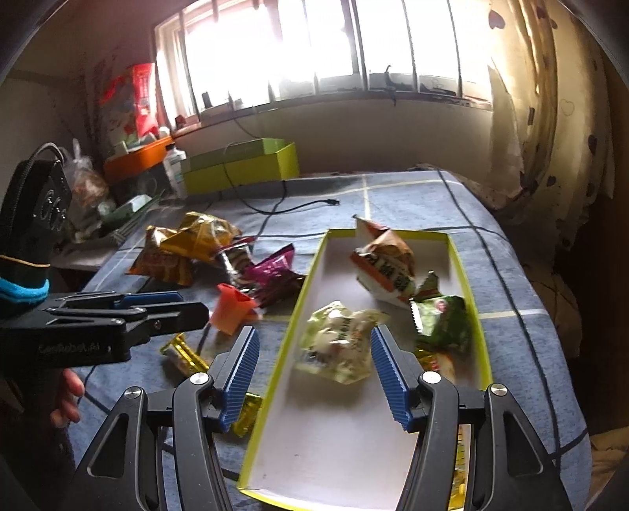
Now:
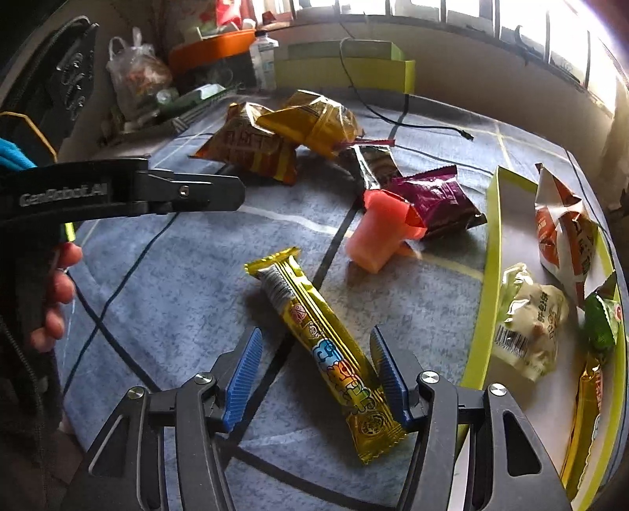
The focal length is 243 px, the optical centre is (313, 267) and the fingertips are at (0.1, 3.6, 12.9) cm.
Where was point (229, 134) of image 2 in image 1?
[146, 255]
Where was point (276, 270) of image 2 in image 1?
[172, 347]
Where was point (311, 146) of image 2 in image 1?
[195, 257]
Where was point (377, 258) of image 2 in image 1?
[226, 326]
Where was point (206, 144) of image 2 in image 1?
[135, 262]
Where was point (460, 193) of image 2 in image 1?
[282, 267]
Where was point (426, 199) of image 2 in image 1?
[260, 279]
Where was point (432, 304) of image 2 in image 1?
[268, 346]
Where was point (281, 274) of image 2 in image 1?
[174, 349]
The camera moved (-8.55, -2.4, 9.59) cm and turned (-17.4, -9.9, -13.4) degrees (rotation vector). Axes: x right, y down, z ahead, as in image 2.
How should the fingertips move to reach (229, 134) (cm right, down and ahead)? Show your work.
In image 1: (146, 255)
Lens distortion: too large to triangulate
Depth by eye ≈ 20.7 cm
Right of the camera ≈ -8.5 cm
Down from the camera ≈ -13.4 cm
Offset = (right, down, depth) − fingertips = (-8.5, -13.4, 20.7) − (0.1, 3.6, 12.9) = (-8.6, -17.0, 7.8) cm
If I closed now, would that point be between the fingertips? no
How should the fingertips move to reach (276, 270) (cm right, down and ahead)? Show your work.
In image 1: (172, 347)
Lens distortion: too large to triangulate
Depth by eye ≈ 13.7 cm
Right of the camera = (x − centre x) × depth / focal length = (276 − 313) × 13.7 / 243 = -2.1 cm
Down from the camera = (y − centre y) × depth / focal length = (270 − 267) × 13.7 / 243 = 0.2 cm
Offset = (right, down, depth) − fingertips = (-2.1, 0.2, 13.7) − (0.1, 3.6, 12.9) = (-2.2, -3.4, 0.8) cm
If I closed now, would that point be between the fingertips? no
